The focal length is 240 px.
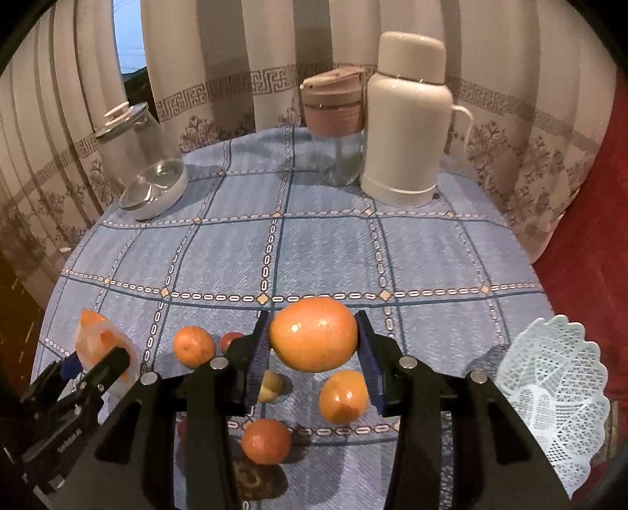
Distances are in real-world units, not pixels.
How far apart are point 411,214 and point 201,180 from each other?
1.223 ft

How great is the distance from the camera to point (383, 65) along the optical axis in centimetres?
21.7

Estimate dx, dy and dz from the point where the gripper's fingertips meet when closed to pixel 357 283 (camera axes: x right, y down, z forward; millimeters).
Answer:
(47, -10, 117)

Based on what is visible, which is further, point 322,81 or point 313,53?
point 313,53

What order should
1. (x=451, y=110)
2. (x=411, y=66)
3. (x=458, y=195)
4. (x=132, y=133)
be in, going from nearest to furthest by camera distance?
(x=411, y=66)
(x=451, y=110)
(x=132, y=133)
(x=458, y=195)

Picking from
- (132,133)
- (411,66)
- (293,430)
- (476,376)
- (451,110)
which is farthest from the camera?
(132,133)

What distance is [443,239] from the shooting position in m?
0.277

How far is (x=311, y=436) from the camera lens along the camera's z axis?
0.155 m

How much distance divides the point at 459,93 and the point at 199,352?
64.3cm

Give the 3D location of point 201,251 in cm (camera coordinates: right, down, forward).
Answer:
(-14.1, -0.8, 29.0)

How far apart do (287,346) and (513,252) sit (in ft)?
1.141

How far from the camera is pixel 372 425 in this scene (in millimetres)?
156

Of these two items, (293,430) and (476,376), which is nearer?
(476,376)

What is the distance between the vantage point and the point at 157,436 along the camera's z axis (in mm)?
43

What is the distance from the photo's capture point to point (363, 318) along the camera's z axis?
11.0 cm

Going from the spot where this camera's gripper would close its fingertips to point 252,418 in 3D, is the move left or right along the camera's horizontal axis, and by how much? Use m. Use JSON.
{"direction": "left", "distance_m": 0.051}

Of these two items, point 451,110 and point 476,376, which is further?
point 451,110

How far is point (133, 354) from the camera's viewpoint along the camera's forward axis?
0.141m

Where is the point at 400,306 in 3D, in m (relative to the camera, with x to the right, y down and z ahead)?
(0.089, 0.049, 0.225)

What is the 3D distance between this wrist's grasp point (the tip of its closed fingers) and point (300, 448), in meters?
0.119

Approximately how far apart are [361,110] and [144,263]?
365 millimetres

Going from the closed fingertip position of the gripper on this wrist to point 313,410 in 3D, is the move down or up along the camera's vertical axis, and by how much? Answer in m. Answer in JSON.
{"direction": "down", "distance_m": 0.090}

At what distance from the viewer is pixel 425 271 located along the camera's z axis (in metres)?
0.249

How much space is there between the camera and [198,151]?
432 millimetres

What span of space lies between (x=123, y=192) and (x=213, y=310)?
360 millimetres

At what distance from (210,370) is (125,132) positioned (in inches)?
15.07

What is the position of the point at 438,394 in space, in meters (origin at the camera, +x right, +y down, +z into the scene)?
(0.040, 0.043, 0.060)
